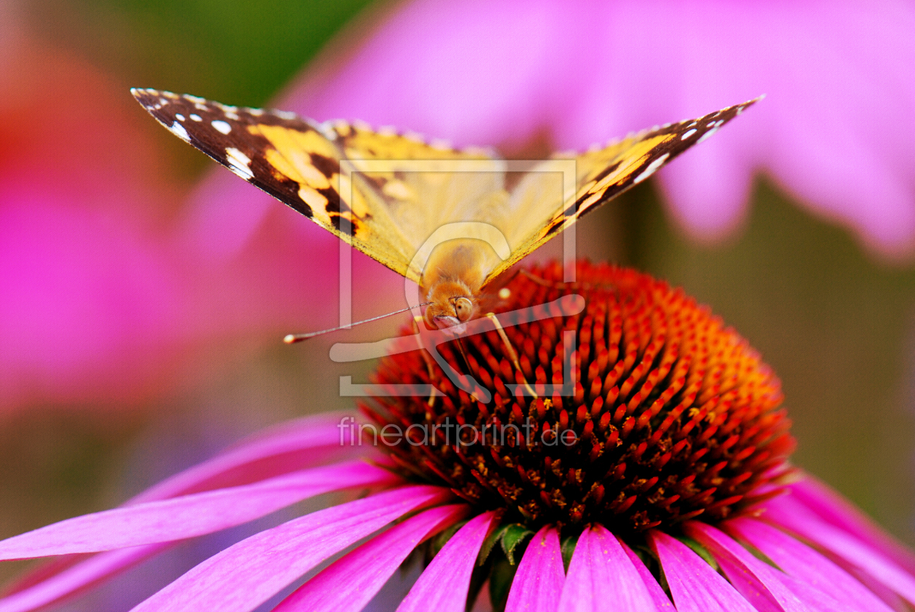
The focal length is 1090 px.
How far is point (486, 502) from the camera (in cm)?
8.0
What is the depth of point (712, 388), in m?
0.084
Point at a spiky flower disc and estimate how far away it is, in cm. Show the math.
Position in the image: (608, 422)
Opposite edges: (367, 404), (784, 415)
Apparent span = sqrt((784 - 367)^2 + (415 - 404)^2) = 417 px
Physical span: about 3.2 cm
Depth = focal length * physical span / apparent span = 1090 * 3.2 / 417 = 8.4 cm
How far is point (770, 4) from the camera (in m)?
0.115
